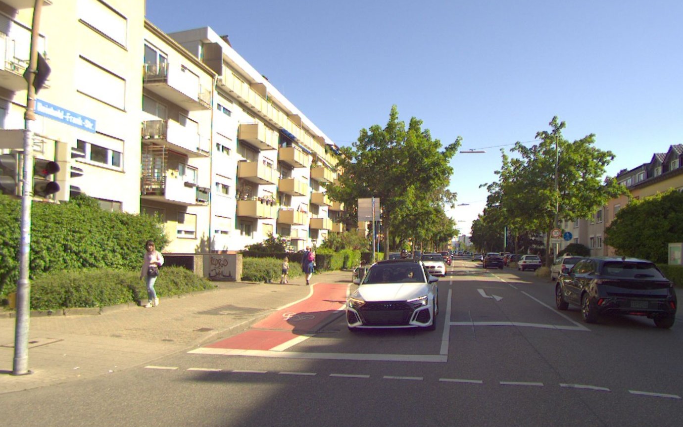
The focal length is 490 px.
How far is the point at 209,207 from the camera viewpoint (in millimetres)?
31681

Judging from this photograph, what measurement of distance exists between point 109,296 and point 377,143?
22835 millimetres

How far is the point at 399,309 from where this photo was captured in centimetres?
954

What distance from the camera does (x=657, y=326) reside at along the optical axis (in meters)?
10.5

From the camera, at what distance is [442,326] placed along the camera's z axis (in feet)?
32.7

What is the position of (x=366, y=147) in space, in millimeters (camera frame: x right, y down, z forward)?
(1425, -3691, 28783)

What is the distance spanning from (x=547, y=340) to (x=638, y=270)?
3.61 meters

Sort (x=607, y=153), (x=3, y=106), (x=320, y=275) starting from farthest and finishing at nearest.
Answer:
(x=607, y=153) → (x=320, y=275) → (x=3, y=106)

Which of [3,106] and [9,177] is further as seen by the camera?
[3,106]

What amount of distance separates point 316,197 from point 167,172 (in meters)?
27.5

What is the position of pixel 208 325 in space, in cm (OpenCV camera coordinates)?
(-269, 218, 968)

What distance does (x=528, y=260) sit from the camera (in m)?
43.3

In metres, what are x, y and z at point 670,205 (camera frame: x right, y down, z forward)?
(18.76, -0.43, 28.22)

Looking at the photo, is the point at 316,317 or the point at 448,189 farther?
the point at 448,189

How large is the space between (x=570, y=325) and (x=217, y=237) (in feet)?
86.4

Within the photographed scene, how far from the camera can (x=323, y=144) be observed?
58.2 m

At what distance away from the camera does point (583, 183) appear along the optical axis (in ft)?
107

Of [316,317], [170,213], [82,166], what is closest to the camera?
[316,317]

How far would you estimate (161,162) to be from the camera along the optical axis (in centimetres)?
2685

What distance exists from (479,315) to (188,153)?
73.2 feet

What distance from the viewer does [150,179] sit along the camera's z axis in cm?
2472

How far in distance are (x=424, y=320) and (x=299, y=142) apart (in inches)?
1437

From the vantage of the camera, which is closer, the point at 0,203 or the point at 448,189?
the point at 0,203
